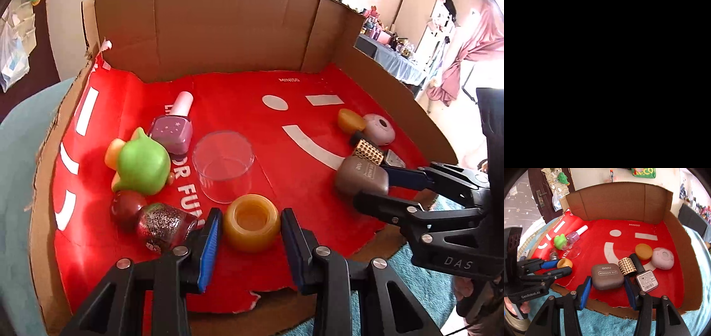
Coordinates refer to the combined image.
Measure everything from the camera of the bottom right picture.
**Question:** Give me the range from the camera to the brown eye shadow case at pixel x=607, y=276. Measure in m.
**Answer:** around 0.109 m

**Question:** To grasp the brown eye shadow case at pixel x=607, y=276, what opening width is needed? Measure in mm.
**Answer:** around 46 mm

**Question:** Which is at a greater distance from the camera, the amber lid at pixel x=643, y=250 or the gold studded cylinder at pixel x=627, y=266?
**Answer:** the amber lid

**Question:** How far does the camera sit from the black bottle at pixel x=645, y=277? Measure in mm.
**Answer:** around 112 mm

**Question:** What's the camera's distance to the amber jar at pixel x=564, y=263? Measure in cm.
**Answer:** around 14.4 cm

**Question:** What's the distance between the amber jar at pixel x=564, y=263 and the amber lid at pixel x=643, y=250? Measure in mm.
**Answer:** around 162 mm

